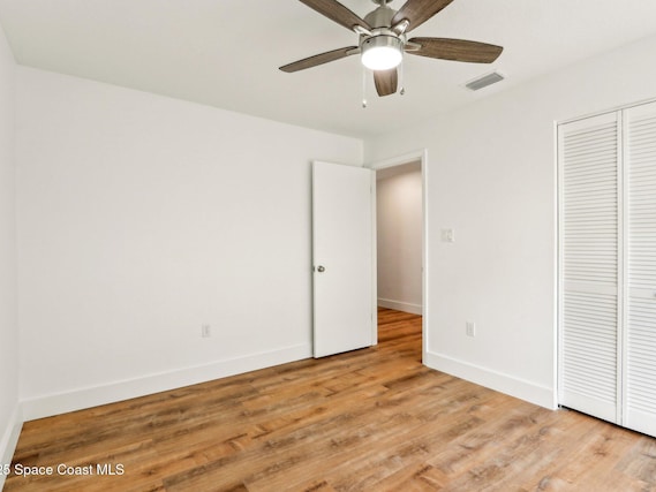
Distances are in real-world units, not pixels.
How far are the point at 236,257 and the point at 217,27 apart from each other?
6.32 feet

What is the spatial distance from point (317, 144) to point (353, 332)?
2132mm

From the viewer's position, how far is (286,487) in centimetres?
180

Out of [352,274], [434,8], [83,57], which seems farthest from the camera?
[352,274]

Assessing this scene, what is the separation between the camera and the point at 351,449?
83.3 inches

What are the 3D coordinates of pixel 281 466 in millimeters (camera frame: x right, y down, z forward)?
(-251, 1211, 1984)

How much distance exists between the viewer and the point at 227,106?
3.25 metres

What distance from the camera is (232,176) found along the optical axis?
338cm

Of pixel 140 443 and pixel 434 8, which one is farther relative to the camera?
pixel 140 443

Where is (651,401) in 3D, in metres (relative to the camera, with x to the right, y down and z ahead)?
(1.99, 0.96, 2.16)

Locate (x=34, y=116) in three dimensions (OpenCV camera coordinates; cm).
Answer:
(-205, -90, 257)

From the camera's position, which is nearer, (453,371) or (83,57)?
(83,57)

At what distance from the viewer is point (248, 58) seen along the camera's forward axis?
2.40 metres

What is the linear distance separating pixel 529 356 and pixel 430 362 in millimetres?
977

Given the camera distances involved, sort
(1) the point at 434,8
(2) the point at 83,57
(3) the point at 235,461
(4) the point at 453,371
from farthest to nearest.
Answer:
(4) the point at 453,371
(2) the point at 83,57
(3) the point at 235,461
(1) the point at 434,8

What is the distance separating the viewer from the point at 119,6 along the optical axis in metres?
1.88

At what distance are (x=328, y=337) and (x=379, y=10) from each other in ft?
9.96

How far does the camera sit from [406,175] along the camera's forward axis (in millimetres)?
6128

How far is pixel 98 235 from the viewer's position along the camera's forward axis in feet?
9.12

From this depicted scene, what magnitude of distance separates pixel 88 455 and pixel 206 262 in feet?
5.20

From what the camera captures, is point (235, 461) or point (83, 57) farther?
point (83, 57)

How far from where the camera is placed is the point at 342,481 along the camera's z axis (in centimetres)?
184

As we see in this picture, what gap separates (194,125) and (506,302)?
10.00 feet
